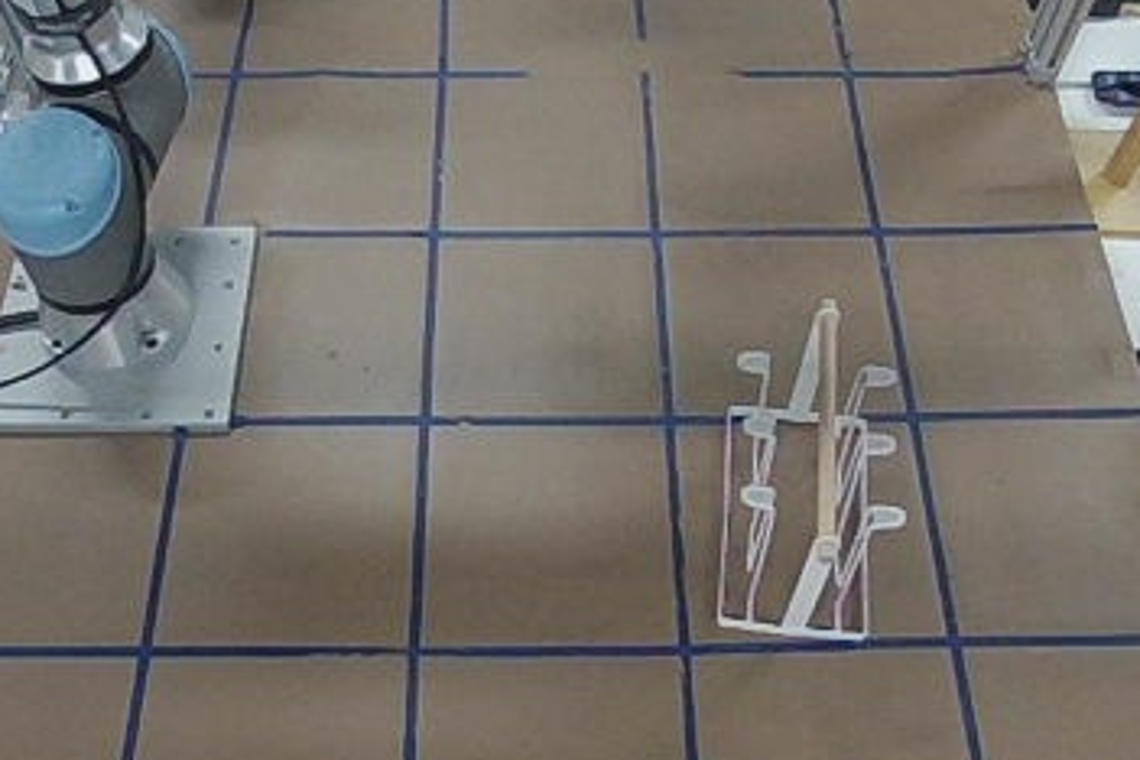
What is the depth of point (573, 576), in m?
1.10
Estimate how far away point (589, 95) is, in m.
1.40
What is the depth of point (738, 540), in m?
1.11
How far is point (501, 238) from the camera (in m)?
1.29
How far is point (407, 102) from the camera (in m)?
1.40
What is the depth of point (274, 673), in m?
1.05
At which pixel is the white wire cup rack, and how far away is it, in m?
(794, 527), 1.121 m
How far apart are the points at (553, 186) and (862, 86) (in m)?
0.39
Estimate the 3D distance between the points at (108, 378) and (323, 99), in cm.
43.9
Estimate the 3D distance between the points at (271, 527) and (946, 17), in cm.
102.1
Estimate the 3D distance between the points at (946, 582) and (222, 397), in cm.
71.1
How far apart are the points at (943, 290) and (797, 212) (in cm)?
17.8
